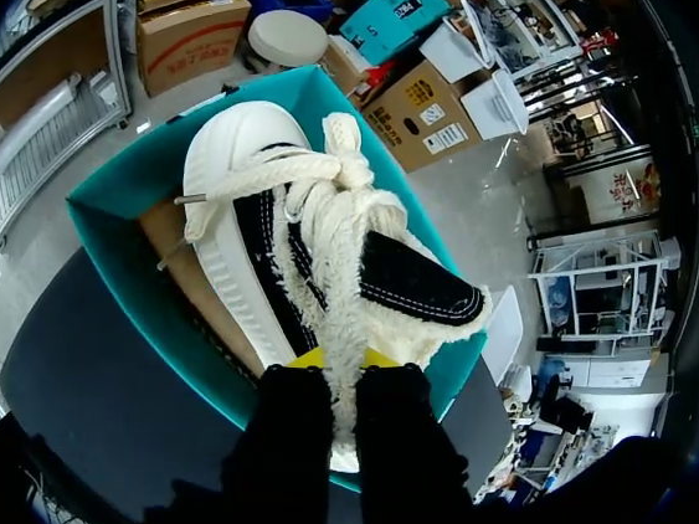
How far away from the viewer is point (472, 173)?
205.9 cm

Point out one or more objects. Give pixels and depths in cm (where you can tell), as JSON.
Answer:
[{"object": "shoe", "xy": [307, 241]}, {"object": "brown cardboard sheet", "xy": [188, 283], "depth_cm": 24.0}]

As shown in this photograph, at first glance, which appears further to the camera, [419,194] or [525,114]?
[419,194]

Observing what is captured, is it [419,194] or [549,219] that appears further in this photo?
[549,219]

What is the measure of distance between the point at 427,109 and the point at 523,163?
289.5 centimetres

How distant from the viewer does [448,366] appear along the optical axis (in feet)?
0.871

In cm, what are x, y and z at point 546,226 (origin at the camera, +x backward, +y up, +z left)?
(-318.5, 49.5, -304.5)

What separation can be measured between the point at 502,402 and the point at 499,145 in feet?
9.824

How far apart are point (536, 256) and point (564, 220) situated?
4.731ft

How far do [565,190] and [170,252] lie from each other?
525.0cm

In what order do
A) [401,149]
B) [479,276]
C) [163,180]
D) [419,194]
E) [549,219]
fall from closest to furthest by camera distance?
[163,180] < [401,149] < [419,194] < [479,276] < [549,219]

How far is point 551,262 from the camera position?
2.524m

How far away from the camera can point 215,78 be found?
93.1cm

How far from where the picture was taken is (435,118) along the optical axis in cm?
114.5

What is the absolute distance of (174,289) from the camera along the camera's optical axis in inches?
9.13

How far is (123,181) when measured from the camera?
0.125 m

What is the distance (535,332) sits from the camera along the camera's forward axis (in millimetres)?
2726

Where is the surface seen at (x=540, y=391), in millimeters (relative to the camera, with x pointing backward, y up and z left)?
(-2430, -1732, -2480)
